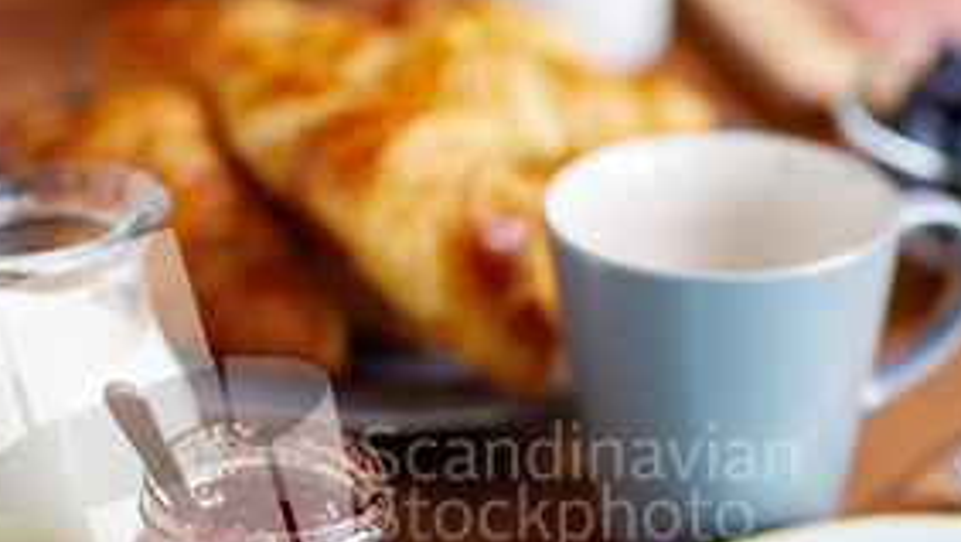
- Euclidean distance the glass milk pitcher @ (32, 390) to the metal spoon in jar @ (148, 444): 0.04 meters.
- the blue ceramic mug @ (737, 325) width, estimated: 0.11 meters.
